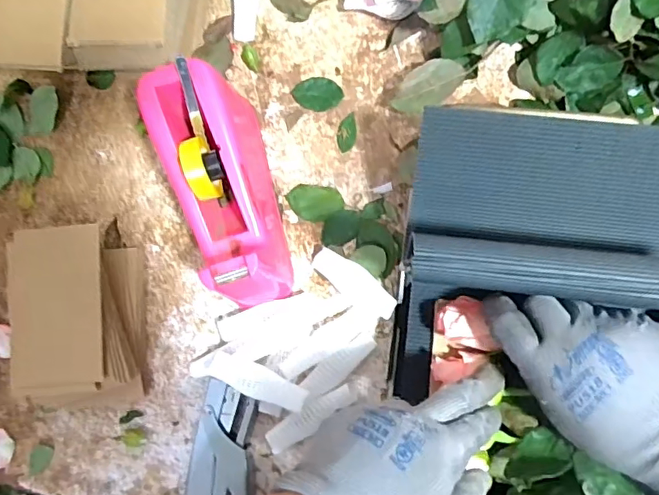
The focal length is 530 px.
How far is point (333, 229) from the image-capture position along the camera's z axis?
19.81 inches

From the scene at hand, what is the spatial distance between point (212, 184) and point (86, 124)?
7.52 inches

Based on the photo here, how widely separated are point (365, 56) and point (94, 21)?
0.24 meters

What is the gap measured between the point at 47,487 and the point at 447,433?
1.298 feet

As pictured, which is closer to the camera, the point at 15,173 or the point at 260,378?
the point at 260,378

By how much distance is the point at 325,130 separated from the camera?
1.689ft

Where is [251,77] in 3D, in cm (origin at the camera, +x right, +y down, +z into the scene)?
(-7.7, -16.7, 52.7)

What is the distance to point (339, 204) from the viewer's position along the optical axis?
50.5cm

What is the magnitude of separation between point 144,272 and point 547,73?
0.41 m

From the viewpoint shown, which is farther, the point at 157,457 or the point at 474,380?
the point at 157,457

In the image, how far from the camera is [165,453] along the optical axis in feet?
1.62

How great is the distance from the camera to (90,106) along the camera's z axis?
54.2 cm

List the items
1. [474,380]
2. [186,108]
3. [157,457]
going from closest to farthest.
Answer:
[474,380], [186,108], [157,457]

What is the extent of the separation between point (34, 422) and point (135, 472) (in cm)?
11.0

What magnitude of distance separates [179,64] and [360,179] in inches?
7.45

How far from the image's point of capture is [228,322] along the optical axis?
1.614 feet

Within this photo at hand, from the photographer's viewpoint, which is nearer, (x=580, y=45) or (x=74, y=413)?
(x=580, y=45)

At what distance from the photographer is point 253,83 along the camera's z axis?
0.53m

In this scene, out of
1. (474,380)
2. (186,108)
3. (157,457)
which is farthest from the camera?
(157,457)

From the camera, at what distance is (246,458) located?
1.542ft

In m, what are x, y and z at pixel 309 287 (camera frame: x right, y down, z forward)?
(-0.019, 0.038, 0.502)

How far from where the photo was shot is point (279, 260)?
50.2 cm

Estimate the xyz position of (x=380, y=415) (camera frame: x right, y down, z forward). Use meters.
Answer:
(0.030, 0.099, 0.316)
